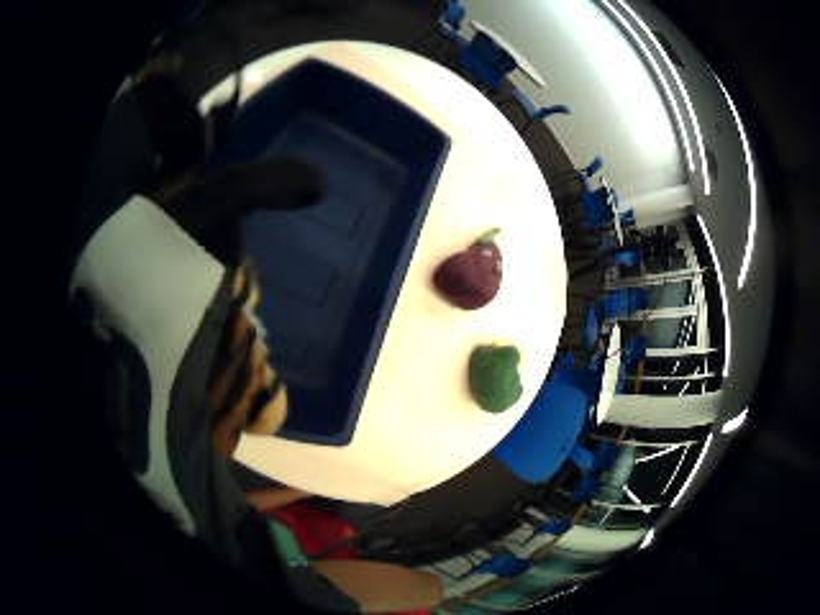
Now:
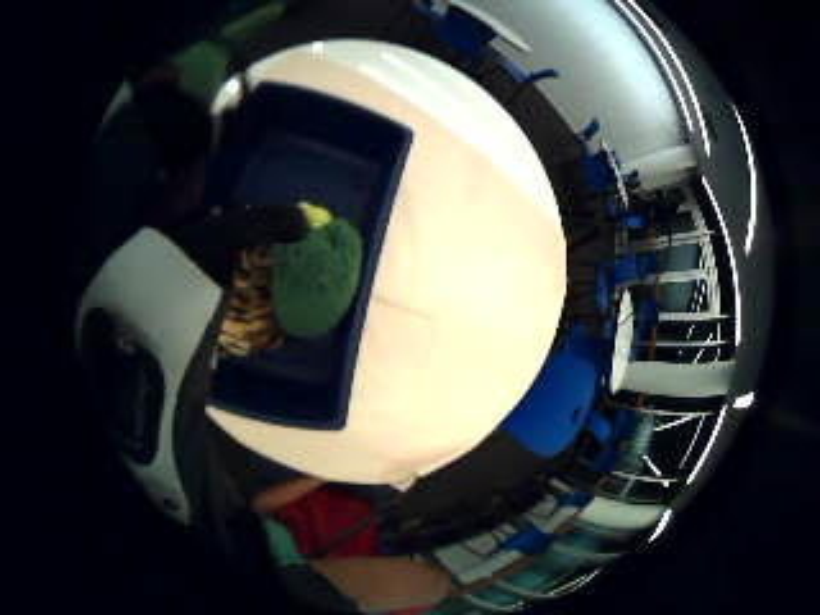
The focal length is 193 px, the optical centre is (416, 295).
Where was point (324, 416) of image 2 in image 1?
[329, 430]
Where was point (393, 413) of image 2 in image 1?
[397, 429]
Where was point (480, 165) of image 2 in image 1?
[500, 185]
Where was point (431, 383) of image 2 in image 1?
[439, 399]
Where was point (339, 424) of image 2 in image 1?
[345, 439]
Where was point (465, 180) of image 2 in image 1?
[485, 198]
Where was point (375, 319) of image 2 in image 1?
[390, 326]
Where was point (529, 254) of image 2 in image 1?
[538, 277]
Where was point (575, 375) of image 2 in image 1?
[569, 400]
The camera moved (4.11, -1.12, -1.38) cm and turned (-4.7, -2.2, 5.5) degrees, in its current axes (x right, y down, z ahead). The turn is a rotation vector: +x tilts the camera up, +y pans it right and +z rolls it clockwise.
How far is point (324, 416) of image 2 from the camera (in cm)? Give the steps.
Match in image 1: (329, 430)
Lens distortion: too large to triangulate
Depth by eye ≈ 18.4 cm
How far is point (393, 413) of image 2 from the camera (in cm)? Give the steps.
Match in image 1: (397, 429)
Lens distortion: too large to triangulate
Depth by eye ≈ 31.0 cm
